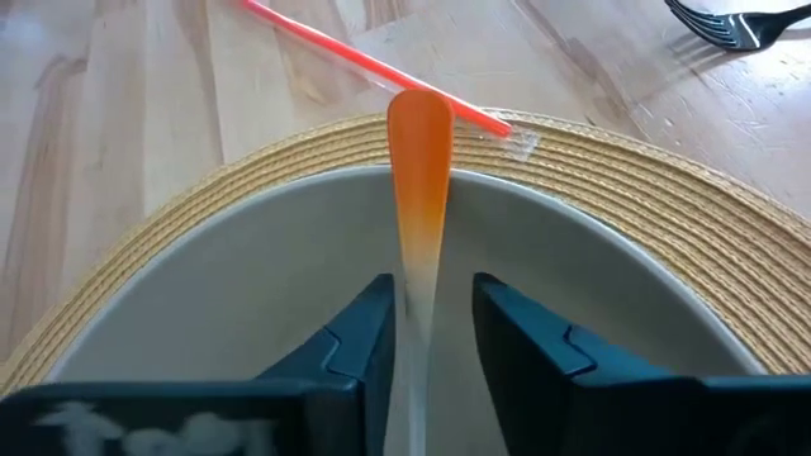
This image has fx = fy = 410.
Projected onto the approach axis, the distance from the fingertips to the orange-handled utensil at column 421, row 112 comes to 0.012 m.
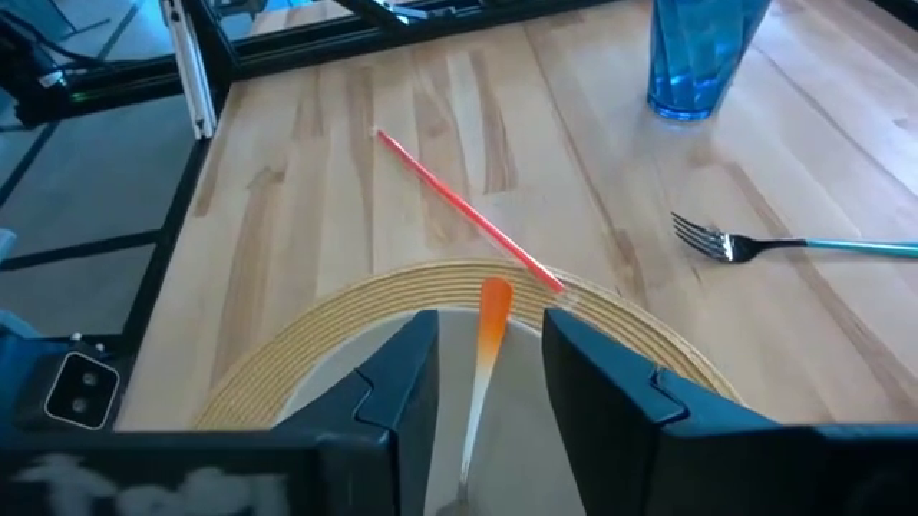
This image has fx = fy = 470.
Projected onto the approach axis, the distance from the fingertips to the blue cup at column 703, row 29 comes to 0.295 m.
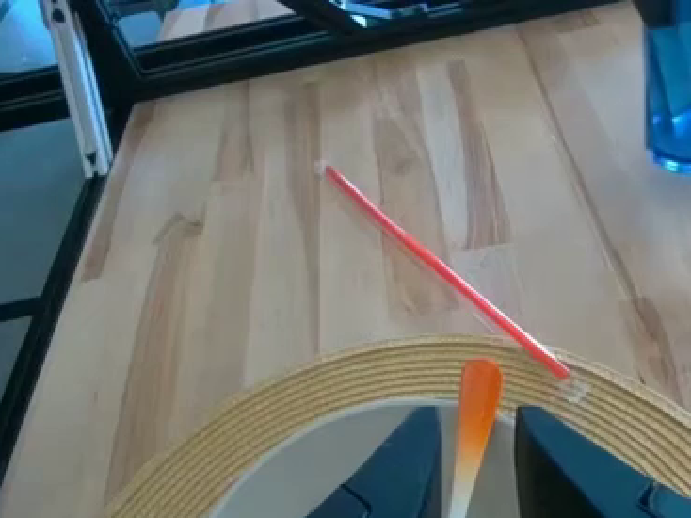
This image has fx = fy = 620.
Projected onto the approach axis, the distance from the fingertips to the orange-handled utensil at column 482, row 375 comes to 0.130 m.
